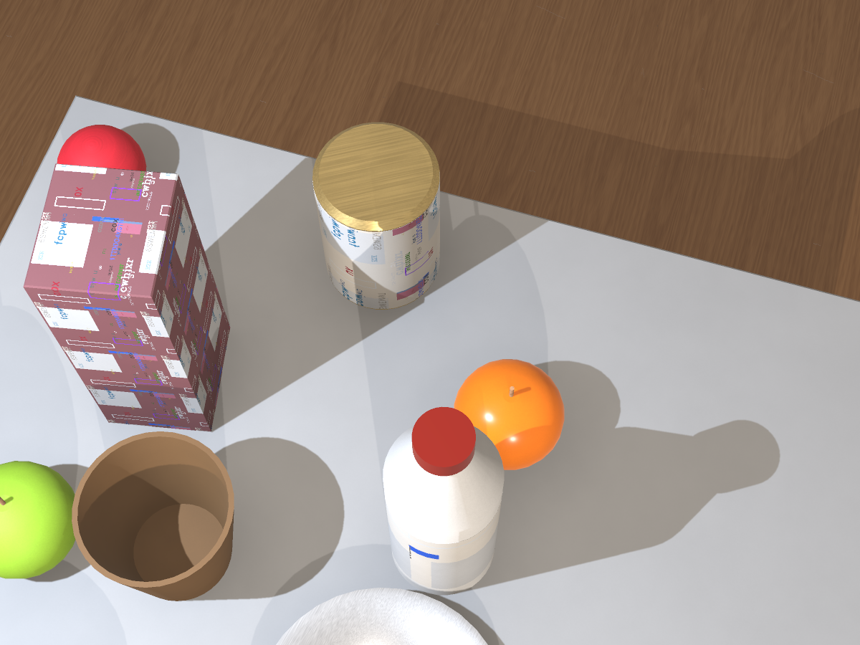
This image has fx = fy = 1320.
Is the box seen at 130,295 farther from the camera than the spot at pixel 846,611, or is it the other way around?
The spot at pixel 846,611.
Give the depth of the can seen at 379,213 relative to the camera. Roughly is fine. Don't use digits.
Seven hundred forty-seven millimetres.
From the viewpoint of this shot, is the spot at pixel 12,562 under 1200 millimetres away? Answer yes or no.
Yes.
